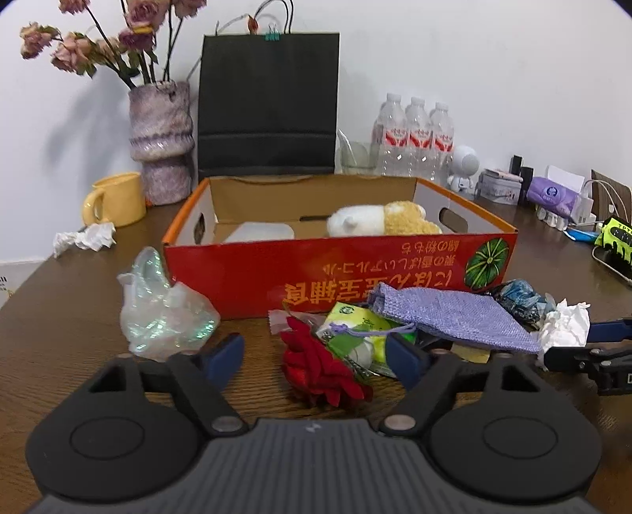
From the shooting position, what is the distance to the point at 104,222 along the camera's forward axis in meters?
0.40

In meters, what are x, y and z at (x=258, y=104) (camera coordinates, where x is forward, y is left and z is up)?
(0.463, 0.099, 0.285)

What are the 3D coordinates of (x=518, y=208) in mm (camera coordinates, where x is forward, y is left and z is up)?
(638, -540, 151)

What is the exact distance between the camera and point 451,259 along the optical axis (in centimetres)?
24.6

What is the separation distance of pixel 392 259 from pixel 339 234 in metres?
0.11

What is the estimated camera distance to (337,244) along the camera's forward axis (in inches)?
8.45

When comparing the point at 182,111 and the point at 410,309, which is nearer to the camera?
the point at 410,309

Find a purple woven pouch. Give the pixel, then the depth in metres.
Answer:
(450, 316), 0.195 metres

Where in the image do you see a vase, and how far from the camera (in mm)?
(162, 138), 448 mm

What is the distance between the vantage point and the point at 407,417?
6.2cm

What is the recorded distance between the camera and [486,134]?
2.124ft

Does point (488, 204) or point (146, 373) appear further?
point (488, 204)

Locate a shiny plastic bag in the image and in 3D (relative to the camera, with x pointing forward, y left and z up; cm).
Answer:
[162,308], at (16.3, 9.3, -2.7)

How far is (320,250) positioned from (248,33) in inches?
20.25

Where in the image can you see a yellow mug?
(119, 200)

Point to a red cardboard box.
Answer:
(356, 273)

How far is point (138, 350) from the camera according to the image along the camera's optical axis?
0.16 m

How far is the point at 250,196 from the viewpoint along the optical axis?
0.41 meters

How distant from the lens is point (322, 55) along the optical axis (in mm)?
429

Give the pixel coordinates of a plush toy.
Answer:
(379, 220)

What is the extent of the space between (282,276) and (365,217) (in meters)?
0.15

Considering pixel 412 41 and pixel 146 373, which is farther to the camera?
pixel 412 41

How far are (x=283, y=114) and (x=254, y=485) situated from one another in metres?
0.53
